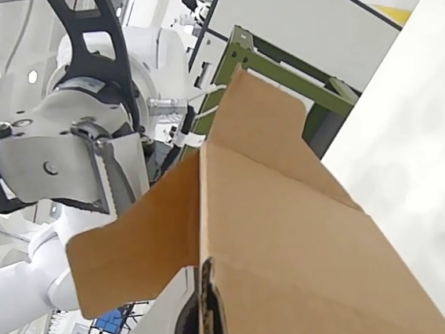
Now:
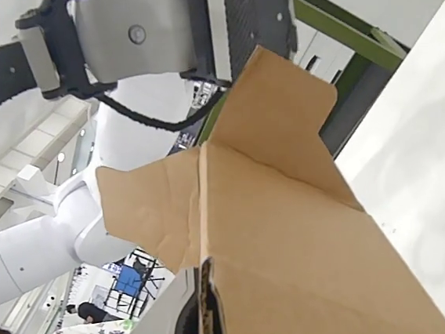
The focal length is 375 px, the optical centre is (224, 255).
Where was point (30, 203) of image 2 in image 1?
[8, 241]
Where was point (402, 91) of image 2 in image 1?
[350, 142]
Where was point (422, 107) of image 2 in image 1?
[366, 157]
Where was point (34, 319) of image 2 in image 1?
out of view
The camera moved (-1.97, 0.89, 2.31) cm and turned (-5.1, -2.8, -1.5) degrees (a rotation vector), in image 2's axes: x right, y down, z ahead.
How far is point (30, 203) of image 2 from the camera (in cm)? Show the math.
In image 1: (8, 241)
Lens distortion: too large to triangulate
Depth by eye ≈ 518.8 cm
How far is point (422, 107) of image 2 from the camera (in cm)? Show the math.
In image 1: (366, 157)
Lens distortion: too large to triangulate
Depth by eye ≈ 37.3 cm
